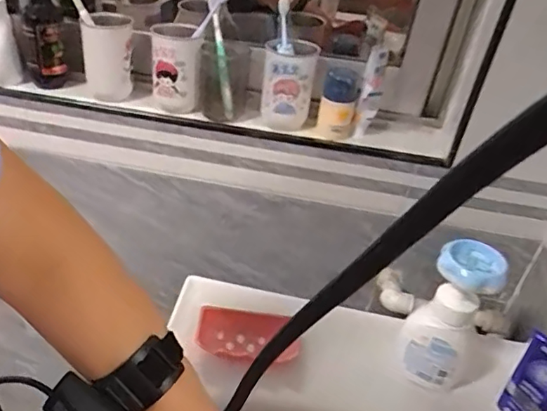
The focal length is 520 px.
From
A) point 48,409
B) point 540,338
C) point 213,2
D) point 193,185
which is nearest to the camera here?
point 48,409

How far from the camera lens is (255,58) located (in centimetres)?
83.5

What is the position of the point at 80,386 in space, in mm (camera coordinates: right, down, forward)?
(-131, 123, 344)

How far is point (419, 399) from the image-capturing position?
2.102 ft

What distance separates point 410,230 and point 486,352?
2.295ft

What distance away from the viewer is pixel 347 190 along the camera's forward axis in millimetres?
835

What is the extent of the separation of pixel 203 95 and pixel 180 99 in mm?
37

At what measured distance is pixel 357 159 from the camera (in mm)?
818

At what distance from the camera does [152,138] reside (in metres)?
0.831

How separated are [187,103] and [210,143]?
0.070 meters

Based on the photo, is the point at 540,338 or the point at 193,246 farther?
the point at 193,246

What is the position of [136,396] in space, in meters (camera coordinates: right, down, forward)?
(-0.097, 0.136, 0.362)

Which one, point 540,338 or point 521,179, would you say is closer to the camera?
point 540,338

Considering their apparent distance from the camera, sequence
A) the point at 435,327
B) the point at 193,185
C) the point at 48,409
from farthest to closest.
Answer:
the point at 193,185 > the point at 435,327 > the point at 48,409

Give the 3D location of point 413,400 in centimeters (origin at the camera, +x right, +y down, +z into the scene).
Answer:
(16.8, 23.4, 63.8)

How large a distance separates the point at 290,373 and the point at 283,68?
413 millimetres

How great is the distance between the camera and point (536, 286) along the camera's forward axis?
88.4 cm

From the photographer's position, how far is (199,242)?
931 millimetres

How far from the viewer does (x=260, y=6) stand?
52.21 inches

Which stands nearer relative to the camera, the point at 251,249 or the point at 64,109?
the point at 64,109

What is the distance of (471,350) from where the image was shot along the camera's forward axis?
28.80 inches

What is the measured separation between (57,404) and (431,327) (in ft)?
1.413

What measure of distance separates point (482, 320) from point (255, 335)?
40.3 cm
